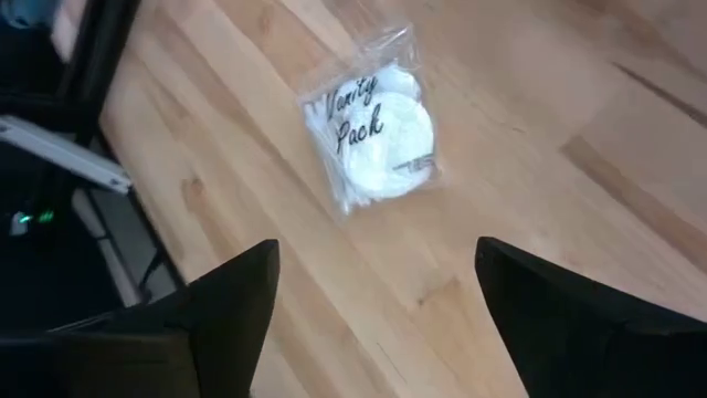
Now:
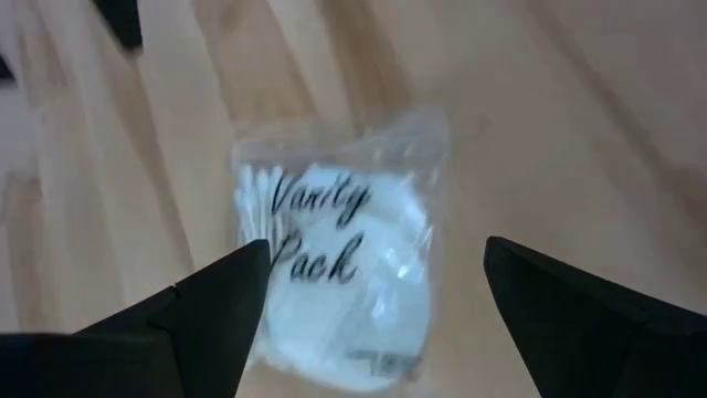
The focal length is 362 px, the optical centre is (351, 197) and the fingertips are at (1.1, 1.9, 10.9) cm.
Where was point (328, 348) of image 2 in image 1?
[383, 172]
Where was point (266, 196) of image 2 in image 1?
[323, 112]
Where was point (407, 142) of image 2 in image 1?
[389, 41]
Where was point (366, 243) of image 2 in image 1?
[383, 106]
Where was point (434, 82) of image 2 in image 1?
out of view
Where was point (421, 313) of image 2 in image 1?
[426, 128]
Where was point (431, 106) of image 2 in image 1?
[397, 17]
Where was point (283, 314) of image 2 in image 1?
[352, 167]
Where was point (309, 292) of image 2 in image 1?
[362, 147]
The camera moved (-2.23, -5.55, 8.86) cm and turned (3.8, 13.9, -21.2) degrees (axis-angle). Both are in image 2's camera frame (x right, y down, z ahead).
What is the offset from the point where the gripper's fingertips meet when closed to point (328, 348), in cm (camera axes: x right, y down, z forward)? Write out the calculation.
Same point in image 1: (383, 172)
Lens distortion: small
Without the rotation = (383, 172) rotated by (-3.8, -13.9, 21.2) degrees = (299, 193)
Shift in y = 193 - 348 = -155 px
Pixels from centre = 193 - 197 = -4 px
Depth = (focal length * move down - pixels from centre * move ahead) / shift = (362 * (-5.55) - (-4) * 8.86) / (-155) = (-2009.1 - (-35.44)) / (-155) = -1973.66 / (-155) = 12.7 cm
Right of the camera = (x - centre x) * depth / focal length = (328 - 351) * 12.7 / 362 = -0.8 cm
Down from the camera = (y - centre y) * depth / focal length = (348 - 197) * 12.7 / 362 = 5.3 cm
Offset = (right, down, depth) - fingertips = (-0.8, 5.3, 12.7) - (1.1, 1.9, 10.9) = (-1.9, 3.4, 1.8) cm
Would closing now pinch that exact spot? no
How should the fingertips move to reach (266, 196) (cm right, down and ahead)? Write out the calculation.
Same point in image 1: (323, 112)
Lens distortion: small
Without the rotation = (323, 112) rotated by (-3.8, -13.9, 21.2) degrees = (264, 113)
Shift in y = 113 - 196 = -83 px
Pixels from centre = 113 - 197 = -84 px
Depth = (focal length * move down - pixels from centre * move ahead) / shift = (362 * (-5.55) - (-84) * 8.86) / (-83) = (-2009.1 - (-744.24)) / (-83) = -1264.86 / (-83) = 15.2 cm
Right of the camera = (x - centre x) * depth / focal length = (266 - 351) * 15.2 / 362 = -3.6 cm
Down from the camera = (y - centre y) * depth / focal length = (196 - 197) * 15.2 / 362 = 0.0 cm
Offset = (right, down, depth) - fingertips = (-3.6, 0.0, 15.2) - (1.1, 1.9, 10.9) = (-4.7, -1.9, 4.3) cm
Would closing now pinch that exact spot? no
